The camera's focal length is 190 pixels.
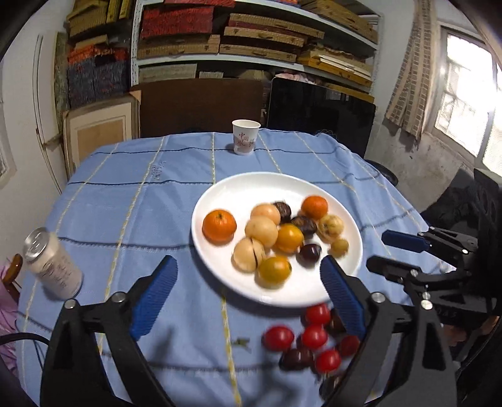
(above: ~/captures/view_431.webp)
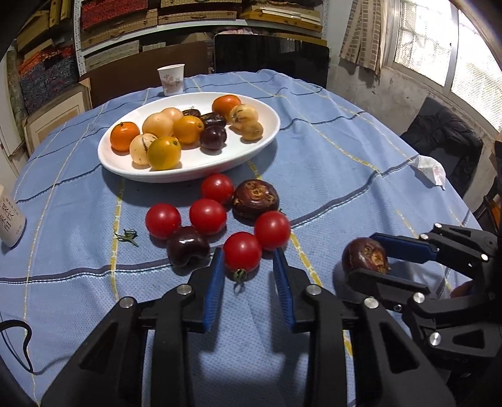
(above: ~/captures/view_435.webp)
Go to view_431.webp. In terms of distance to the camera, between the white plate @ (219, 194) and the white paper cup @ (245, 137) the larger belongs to the white paper cup.
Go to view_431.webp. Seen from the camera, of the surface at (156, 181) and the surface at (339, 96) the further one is the surface at (339, 96).
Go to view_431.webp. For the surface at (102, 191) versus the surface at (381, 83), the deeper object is the surface at (381, 83).
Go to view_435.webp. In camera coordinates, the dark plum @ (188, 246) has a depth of one hundred thirty millimetres.
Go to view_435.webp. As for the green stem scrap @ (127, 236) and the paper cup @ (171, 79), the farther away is the paper cup.
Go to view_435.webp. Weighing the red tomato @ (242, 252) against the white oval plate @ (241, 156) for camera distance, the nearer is the red tomato.
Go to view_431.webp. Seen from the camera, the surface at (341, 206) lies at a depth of three hundred twenty-one millimetres.
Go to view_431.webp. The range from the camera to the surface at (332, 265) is ninety-eight millimetres.
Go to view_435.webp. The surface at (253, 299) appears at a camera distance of one hundred twenty-seven millimetres.
